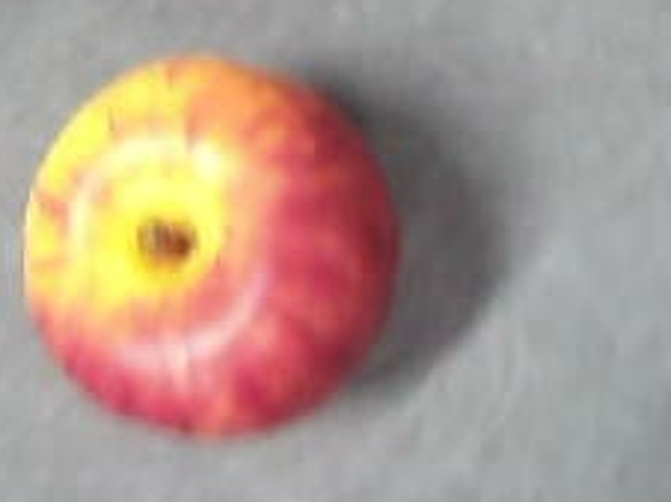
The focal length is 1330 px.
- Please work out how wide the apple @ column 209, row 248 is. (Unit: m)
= 0.073
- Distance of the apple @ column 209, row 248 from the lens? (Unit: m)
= 0.249
